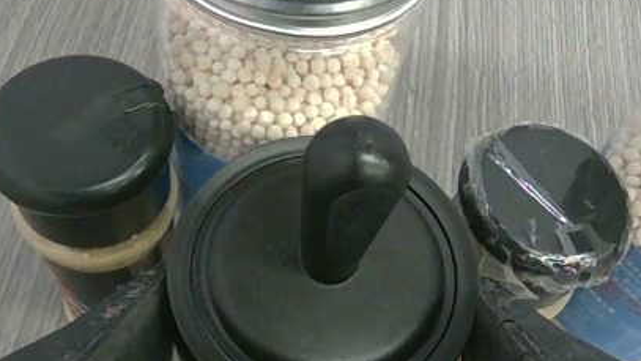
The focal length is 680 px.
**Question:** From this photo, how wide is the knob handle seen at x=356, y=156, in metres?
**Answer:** 0.015 metres

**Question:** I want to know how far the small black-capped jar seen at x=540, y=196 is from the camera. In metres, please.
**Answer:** 0.152 metres

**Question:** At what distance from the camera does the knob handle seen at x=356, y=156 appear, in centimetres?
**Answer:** 9.8 centimetres

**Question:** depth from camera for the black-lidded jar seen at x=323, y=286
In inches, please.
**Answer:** 5.0 inches

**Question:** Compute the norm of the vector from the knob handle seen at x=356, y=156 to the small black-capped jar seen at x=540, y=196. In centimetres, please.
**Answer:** 6.9 centimetres

